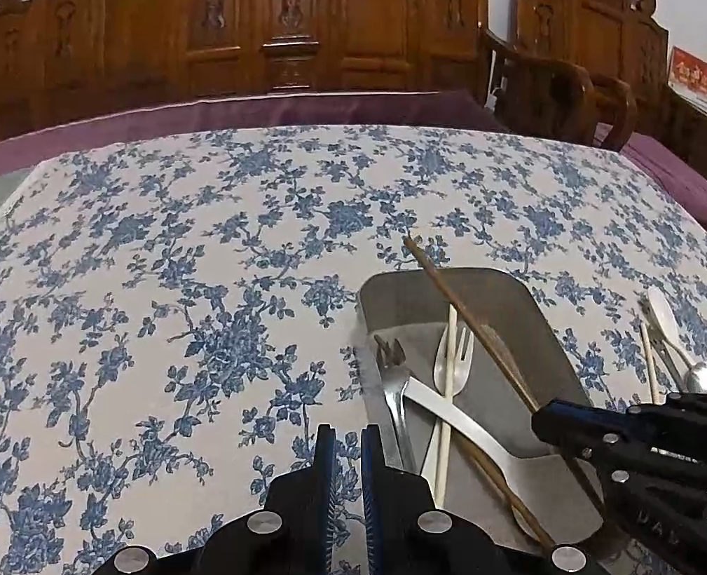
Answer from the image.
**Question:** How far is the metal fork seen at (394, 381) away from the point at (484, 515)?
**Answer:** Roughly 10.8 centimetres in a straight line.

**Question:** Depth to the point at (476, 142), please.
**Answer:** It's roughly 63.5 centimetres from the lens.

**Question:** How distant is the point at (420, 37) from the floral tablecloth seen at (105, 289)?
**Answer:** Roughly 117.8 centimetres in a straight line.

